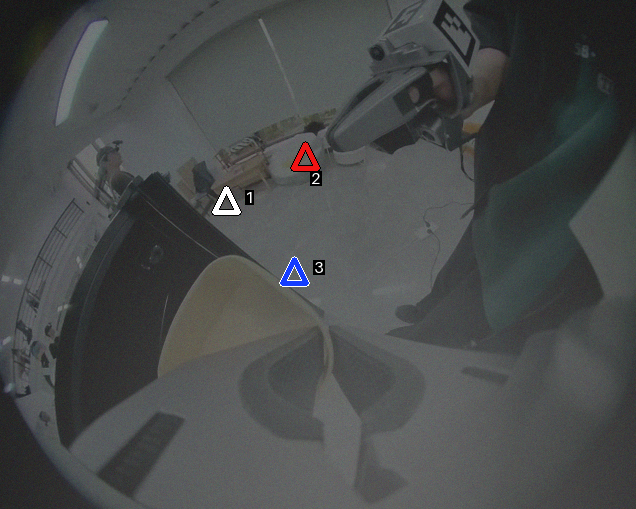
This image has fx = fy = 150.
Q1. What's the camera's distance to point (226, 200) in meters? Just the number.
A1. 2.52

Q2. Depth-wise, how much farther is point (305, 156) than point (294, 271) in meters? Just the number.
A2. 0.69

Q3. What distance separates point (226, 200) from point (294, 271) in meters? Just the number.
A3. 2.34

